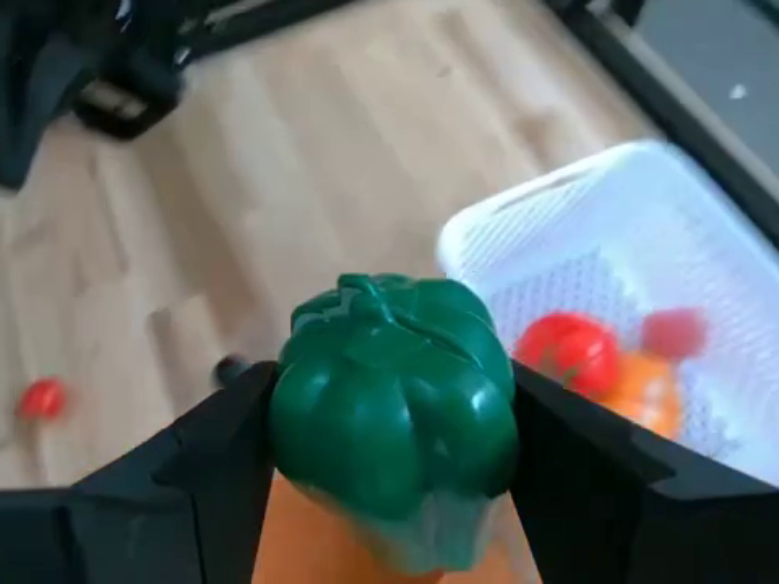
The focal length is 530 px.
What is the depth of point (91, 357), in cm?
36.1
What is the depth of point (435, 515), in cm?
8.5
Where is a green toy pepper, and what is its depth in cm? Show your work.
Pixel: (396, 412)
Endpoints: (268, 424), (516, 424)
Apparent size = 516 − 268 = 248 px
Physical size ≈ 4.0 cm
Depth = focal length × physical size / apparent size = 530 × 4.0 / 248 = 8.5 cm
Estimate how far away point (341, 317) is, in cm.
9.1
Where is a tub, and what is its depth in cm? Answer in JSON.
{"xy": [654, 258], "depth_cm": 32.5}
